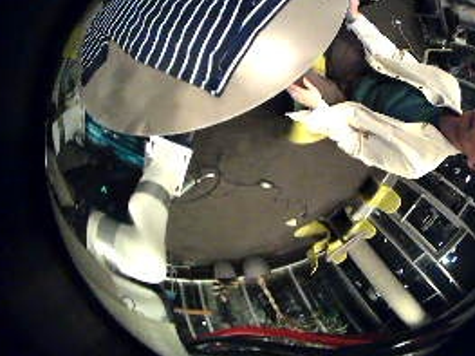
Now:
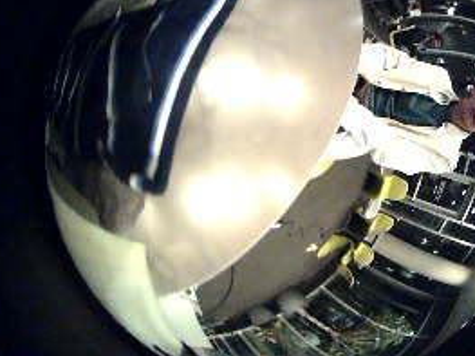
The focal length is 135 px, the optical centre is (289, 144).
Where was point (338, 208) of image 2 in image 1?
[328, 197]
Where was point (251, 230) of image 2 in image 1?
[239, 105]
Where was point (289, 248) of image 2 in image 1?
[271, 213]
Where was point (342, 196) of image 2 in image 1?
[334, 186]
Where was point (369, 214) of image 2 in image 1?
[356, 216]
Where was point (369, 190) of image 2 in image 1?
[363, 193]
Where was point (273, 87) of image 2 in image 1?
[263, 53]
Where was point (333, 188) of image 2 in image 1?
[327, 174]
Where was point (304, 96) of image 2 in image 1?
[276, 60]
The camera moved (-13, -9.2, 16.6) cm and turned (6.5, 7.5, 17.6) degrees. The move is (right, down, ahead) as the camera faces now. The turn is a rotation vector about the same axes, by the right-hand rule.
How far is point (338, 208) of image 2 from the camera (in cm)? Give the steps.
In image 1: (328, 197)
Lens distortion: too large to triangulate
Depth: about 187.7 cm
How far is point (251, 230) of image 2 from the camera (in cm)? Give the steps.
In image 1: (239, 105)
Lens distortion: too large to triangulate
Depth: about 11.1 cm
